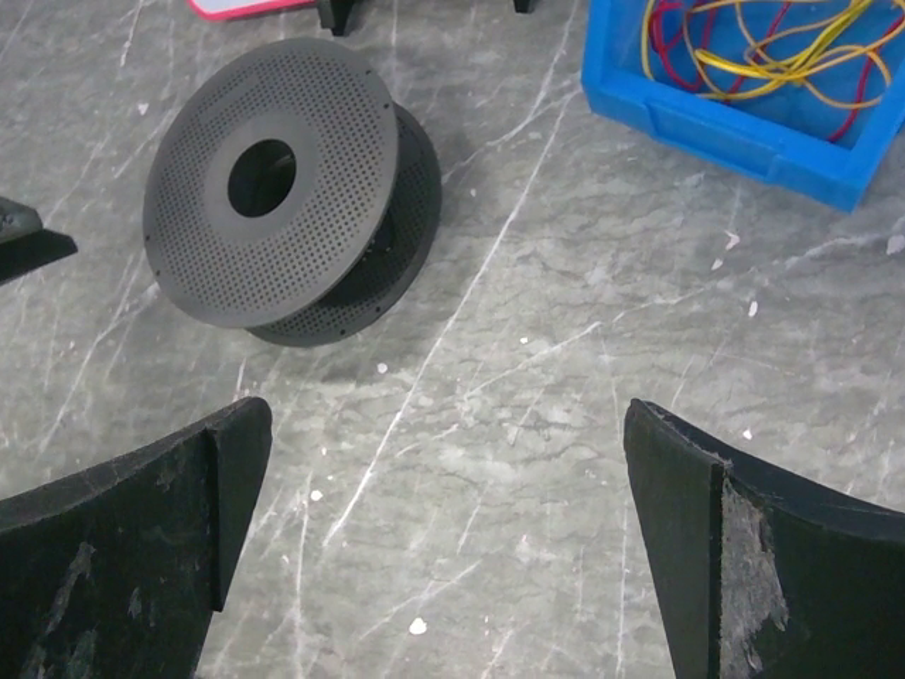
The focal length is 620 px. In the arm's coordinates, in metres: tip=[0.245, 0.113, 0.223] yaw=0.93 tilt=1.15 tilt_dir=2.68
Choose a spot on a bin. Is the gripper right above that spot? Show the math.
Bin: pixel (720, 135)
Spot straight below the gripper: (599, 457)
Gap right in the image ≈ 0.078 m
Gap up in the image ≈ 0.155 m
Image right, in the arm's axes = (cos(yaw), sin(yaw)) = (cos(0.93), sin(0.93)) = (0.598, 0.802)
Image up, in the arm's axes = (-sin(yaw), cos(yaw)) = (-0.802, 0.598)
Move = gap right · image right + gap up · image up = 0.078 · (0.598, 0.802) + 0.155 · (-0.802, 0.598) = (-0.078, 0.155) m
Goal = tip + move = (0.245, 0.113) + (-0.078, 0.155) = (0.167, 0.268) m
Length of the move = √((-0.078)² + 0.155²) = 0.174 m
Lined up (within 0.02 m)? 0.174 ≥ 0.02, so no
